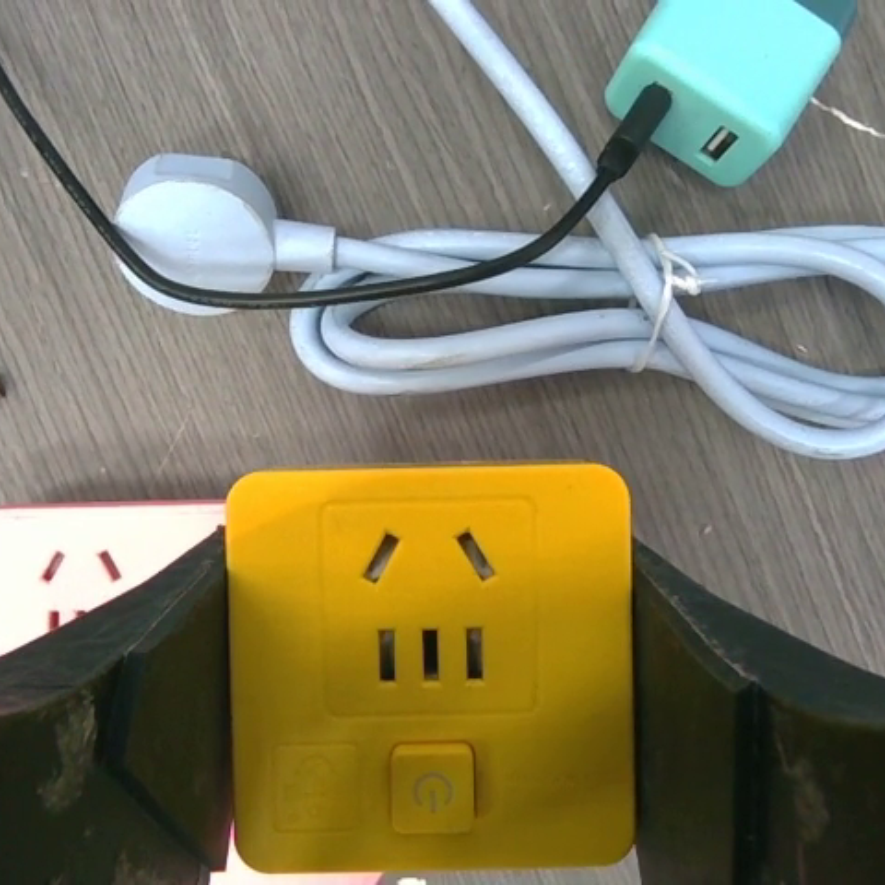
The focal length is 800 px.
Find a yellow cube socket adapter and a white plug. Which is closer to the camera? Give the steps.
Yellow cube socket adapter: pixel (428, 581), depth ≈ 11.4 cm
White plug: pixel (201, 225), depth ≈ 17.5 cm
Depths: 11.4 < 17.5
Closer: yellow cube socket adapter
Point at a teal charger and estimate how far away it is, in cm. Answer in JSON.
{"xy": [738, 54], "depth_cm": 17.3}
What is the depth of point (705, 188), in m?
0.208
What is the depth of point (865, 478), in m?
0.214
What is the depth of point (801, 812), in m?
0.067
